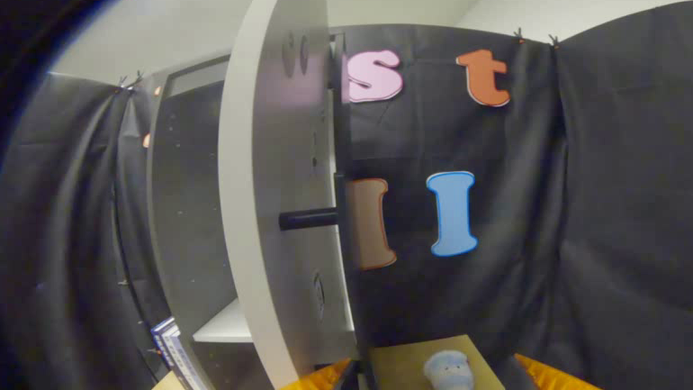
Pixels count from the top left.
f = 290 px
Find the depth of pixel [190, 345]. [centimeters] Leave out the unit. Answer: 47.9
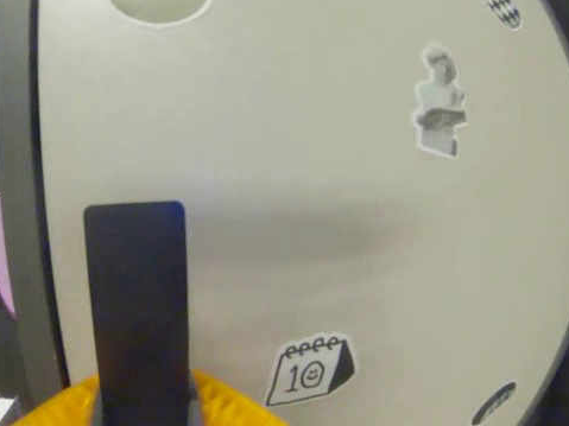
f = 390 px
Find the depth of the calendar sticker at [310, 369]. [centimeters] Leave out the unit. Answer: 17.1
